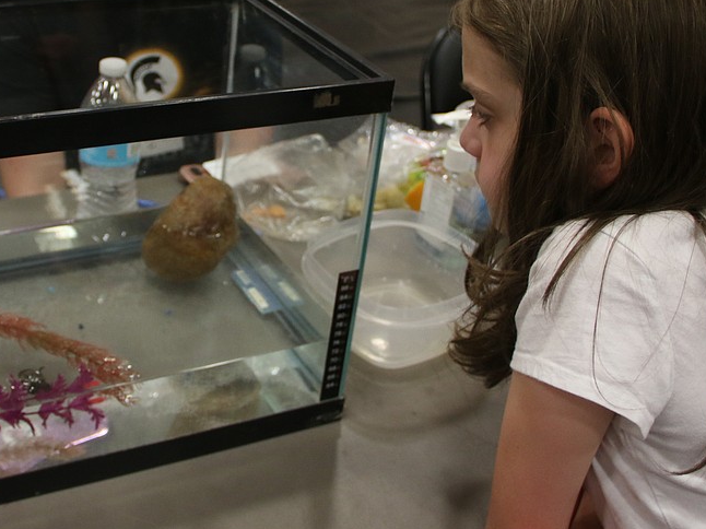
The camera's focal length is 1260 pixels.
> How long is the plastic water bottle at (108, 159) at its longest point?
0.17 m
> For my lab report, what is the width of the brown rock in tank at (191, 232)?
0.08 m
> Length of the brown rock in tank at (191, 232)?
0.12 m
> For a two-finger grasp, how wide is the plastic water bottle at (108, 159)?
0.06 m
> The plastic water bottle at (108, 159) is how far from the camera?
1.29 m
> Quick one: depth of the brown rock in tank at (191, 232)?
1.29 m
